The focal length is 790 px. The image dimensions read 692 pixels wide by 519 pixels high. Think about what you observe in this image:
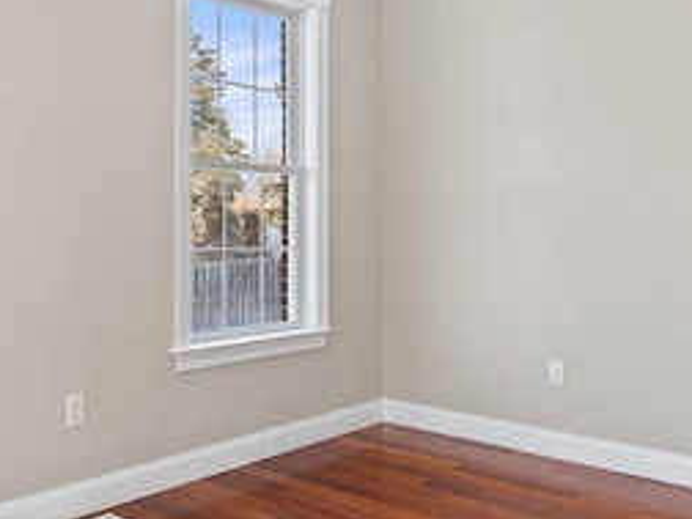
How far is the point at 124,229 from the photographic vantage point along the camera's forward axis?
322 centimetres

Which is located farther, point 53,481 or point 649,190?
point 649,190

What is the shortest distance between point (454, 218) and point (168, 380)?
1789mm

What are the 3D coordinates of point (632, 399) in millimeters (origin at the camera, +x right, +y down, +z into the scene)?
(1325, 642, 3730)

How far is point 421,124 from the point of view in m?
4.42

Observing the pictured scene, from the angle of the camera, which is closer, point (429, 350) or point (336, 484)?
point (336, 484)

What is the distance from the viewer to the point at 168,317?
11.2 ft

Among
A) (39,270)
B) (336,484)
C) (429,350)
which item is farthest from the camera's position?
(429,350)

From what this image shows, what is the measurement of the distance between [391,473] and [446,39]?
2.30 metres

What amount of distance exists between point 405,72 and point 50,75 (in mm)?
2157

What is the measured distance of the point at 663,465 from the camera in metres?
3.64

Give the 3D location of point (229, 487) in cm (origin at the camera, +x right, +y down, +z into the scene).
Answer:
(-51, 99, 347)

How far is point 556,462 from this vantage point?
12.8ft

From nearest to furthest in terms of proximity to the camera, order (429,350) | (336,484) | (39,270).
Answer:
(39,270), (336,484), (429,350)

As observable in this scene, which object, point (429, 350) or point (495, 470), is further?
point (429, 350)

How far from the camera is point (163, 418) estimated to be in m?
3.41

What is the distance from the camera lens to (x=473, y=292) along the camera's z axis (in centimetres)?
425

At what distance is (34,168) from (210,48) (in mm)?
1204

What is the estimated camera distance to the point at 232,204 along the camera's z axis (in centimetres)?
388

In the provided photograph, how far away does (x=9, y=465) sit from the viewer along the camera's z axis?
2.87m

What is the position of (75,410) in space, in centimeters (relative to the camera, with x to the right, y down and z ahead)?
(-106, 58, 306)

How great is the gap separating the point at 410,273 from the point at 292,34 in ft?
4.86

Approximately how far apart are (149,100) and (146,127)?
12cm
